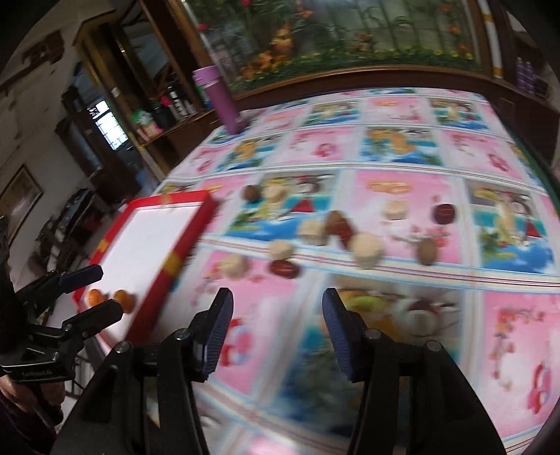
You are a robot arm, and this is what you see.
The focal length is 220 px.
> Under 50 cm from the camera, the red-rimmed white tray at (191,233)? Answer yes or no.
Yes
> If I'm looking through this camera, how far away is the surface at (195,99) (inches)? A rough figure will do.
51 in
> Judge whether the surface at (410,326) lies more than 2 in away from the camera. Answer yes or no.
Yes
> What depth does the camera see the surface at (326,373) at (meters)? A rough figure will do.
0.13 m
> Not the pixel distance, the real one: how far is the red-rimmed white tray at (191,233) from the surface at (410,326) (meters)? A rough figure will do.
0.26 m
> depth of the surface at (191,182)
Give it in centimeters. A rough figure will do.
42 cm
